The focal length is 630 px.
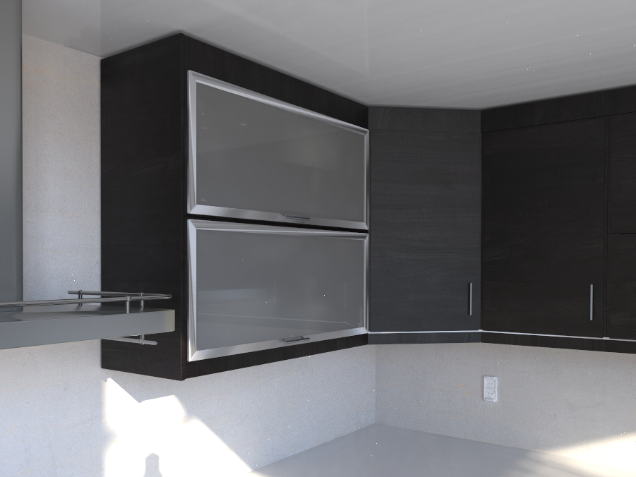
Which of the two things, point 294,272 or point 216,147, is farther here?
point 294,272

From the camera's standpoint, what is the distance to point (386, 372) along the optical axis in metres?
3.05

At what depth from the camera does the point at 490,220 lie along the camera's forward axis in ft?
7.97

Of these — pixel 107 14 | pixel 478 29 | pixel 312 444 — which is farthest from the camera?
pixel 312 444

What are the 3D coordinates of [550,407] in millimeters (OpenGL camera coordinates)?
(966, -701, -2586)

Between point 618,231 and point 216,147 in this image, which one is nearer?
point 216,147

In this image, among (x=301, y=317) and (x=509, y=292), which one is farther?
(x=509, y=292)

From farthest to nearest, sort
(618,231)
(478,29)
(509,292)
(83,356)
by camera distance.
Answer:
(509,292)
(618,231)
(83,356)
(478,29)

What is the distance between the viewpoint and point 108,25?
5.33 feet

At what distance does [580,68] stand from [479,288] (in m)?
0.88

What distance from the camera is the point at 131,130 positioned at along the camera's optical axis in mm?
1761

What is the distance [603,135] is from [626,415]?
3.56 ft

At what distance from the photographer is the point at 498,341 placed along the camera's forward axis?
239 cm

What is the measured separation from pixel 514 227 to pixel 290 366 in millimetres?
1037

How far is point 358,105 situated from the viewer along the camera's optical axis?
7.72 ft

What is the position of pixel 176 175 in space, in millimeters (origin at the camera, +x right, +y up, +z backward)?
(-373, 166, -1646)

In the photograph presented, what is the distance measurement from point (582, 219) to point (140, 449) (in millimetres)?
1686

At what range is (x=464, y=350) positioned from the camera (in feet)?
9.24

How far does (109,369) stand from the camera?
1795mm

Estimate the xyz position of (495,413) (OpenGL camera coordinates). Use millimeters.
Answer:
(774, -767, -2722)

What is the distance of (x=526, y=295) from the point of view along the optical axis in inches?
92.0

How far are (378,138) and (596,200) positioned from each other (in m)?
0.80

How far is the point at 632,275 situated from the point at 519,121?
2.26ft
